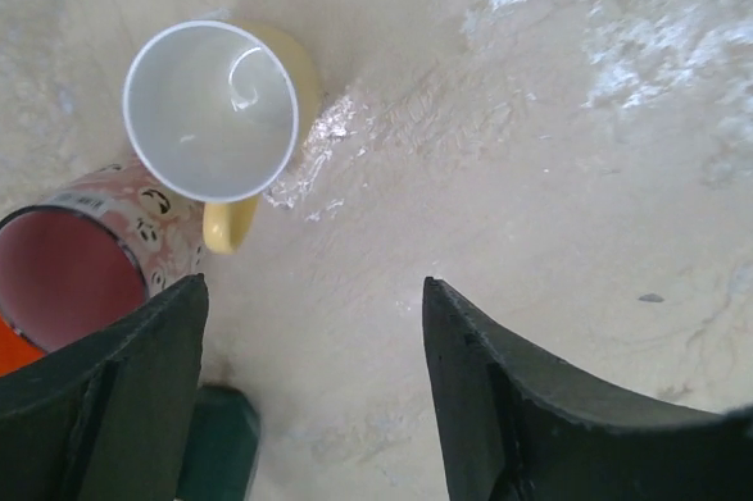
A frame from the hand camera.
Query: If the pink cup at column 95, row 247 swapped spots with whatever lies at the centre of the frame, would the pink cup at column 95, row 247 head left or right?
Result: right
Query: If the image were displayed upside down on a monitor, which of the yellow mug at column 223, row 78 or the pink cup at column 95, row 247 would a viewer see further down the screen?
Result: the yellow mug
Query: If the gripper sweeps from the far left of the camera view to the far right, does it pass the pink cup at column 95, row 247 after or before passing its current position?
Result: before
